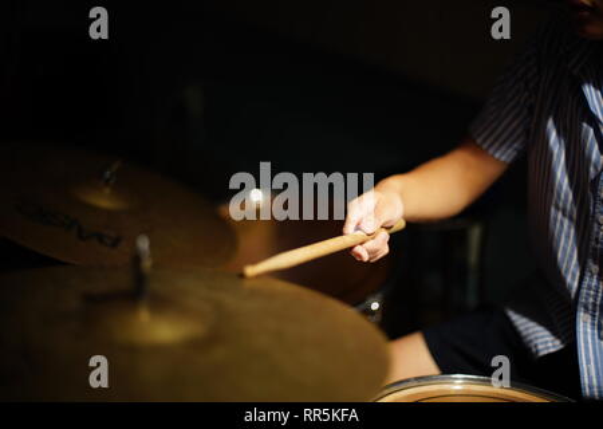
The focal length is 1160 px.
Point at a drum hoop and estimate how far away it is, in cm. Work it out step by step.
Position in the image: (471, 382)
Opposite edges: (387, 385), (572, 401)
Apparent span = √((572 - 387)² + (401 - 385)²) = 186 px
Real span ≈ 35.3 cm
Distance from the camera = focal length × real span / apparent span = 1160 × 35.3 / 186 = 220.2 cm
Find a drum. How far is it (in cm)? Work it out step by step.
Position in the image: (462, 390)
Opposite edges: (383, 389), (571, 400)
Apparent span = √((571 - 383)² + (400 - 389)²) = 188 px
Real span ≈ 35.6 cm
Distance from the camera = focal length × real span / apparent span = 1160 × 35.6 / 188 = 219.7 cm
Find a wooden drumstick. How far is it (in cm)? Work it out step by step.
Position in the image: (314, 251)
Opposite edges: (243, 272), (405, 224)
Apparent span = √((405 - 243)² + (272 - 224)²) = 169 px
Real span ≈ 28.8 cm
Distance from the camera = focal length × real span / apparent span = 1160 × 28.8 / 169 = 197.7 cm
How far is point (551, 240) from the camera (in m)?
2.32
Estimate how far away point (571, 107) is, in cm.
226.7
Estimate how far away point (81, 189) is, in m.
2.56
